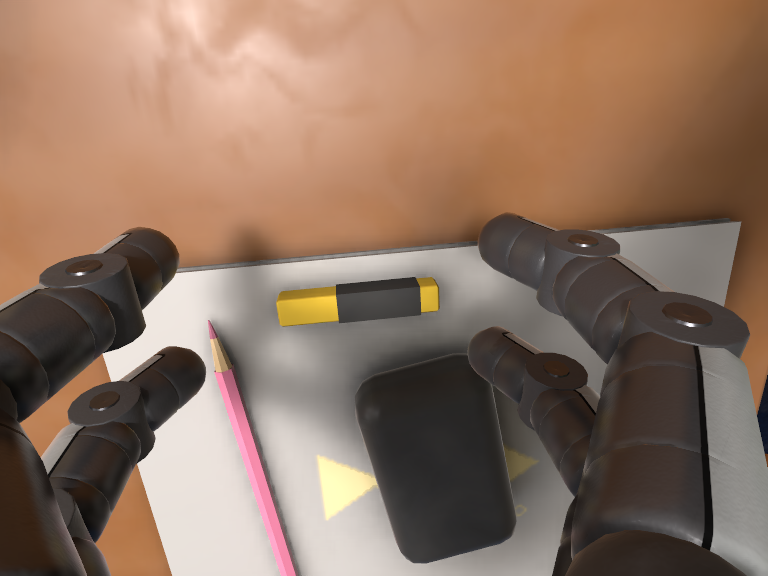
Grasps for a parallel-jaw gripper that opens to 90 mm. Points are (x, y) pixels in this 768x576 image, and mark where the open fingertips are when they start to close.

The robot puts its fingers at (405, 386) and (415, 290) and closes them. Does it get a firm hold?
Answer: No

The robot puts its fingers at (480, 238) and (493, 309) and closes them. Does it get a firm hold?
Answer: No

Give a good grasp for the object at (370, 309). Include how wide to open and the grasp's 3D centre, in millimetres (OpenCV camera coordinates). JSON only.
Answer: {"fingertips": [[355, 257], [362, 336]], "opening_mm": 36, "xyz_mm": [-10, 4, 199]}

